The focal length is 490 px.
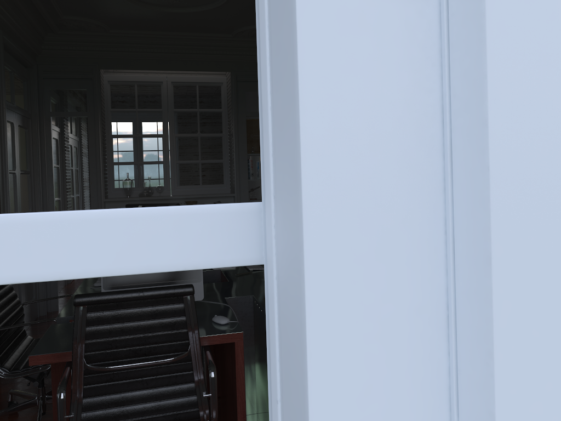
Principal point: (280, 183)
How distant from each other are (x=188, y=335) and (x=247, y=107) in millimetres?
7086

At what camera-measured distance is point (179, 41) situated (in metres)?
5.51

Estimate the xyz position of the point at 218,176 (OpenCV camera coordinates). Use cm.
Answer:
(-78, -9, 611)

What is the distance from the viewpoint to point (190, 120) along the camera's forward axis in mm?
6025

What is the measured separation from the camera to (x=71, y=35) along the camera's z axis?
5206 millimetres

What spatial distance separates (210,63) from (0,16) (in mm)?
2286

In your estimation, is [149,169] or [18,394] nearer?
[18,394]

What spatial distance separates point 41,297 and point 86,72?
8.17 feet

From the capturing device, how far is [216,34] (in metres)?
5.37

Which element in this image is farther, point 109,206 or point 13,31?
point 109,206

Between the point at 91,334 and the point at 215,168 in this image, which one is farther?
the point at 215,168

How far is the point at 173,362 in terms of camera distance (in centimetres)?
188

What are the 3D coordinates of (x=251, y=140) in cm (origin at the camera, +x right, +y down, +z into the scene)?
(-36, -53, 599)

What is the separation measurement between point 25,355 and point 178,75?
3961mm

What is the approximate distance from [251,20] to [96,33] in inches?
66.7

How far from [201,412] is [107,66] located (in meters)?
4.47

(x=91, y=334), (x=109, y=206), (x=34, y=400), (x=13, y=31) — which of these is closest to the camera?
(x=91, y=334)

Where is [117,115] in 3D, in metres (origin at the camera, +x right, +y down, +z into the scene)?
(-1.95, -0.81, 5.81)

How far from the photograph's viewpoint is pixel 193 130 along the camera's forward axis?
6033mm

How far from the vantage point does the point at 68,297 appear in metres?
5.94

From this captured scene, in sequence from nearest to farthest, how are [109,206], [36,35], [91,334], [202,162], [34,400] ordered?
1. [91,334]
2. [34,400]
3. [36,35]
4. [109,206]
5. [202,162]

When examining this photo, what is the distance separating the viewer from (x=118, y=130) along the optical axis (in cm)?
582

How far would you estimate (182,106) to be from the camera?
600cm
